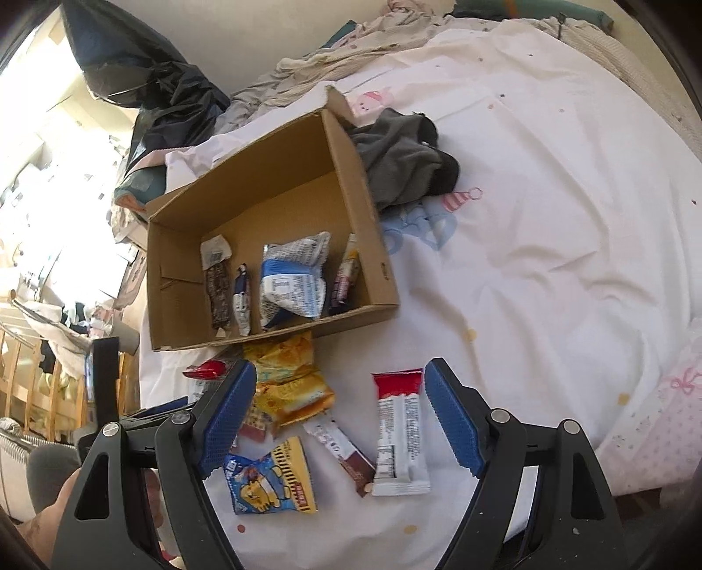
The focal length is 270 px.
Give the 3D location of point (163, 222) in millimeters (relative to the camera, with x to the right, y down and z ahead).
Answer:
(-246, -96, 310)

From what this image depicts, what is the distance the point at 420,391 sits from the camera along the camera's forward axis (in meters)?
0.206

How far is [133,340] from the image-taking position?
4.563 ft

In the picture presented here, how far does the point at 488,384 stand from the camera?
18.3 centimetres

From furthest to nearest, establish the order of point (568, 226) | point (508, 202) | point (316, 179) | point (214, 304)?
point (214, 304) → point (316, 179) → point (508, 202) → point (568, 226)

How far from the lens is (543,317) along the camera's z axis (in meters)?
0.180

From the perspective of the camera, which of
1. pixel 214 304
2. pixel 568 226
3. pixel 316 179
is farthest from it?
pixel 214 304

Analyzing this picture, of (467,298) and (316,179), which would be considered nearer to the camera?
(467,298)

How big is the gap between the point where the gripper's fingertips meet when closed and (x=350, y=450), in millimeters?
114

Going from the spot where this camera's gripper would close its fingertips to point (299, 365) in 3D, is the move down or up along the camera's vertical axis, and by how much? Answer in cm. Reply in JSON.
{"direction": "down", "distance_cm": 3.0}

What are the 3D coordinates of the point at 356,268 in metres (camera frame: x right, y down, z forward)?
(0.015, -0.022, 0.267)

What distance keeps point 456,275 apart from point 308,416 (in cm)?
18.6

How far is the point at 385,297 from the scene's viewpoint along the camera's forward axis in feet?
0.659

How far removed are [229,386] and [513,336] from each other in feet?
0.681

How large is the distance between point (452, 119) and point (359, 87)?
0.357m

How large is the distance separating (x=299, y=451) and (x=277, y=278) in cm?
16.3

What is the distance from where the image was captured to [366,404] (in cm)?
22.3

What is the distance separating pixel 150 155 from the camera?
51.1 cm

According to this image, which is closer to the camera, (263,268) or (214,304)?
(263,268)

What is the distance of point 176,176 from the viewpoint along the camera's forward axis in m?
0.540

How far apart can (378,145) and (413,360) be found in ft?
0.801

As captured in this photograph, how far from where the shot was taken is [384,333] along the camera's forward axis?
0.248m

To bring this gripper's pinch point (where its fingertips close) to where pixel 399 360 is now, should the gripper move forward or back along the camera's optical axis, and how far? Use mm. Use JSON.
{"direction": "forward", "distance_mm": 101}

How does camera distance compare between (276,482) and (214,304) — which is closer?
(276,482)

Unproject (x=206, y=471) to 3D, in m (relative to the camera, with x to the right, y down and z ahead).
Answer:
(-0.039, 0.052, 0.058)

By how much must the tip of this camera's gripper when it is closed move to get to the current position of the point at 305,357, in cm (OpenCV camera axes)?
(-3.3, 2.3, 11.0)

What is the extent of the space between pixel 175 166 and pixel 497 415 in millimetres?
748
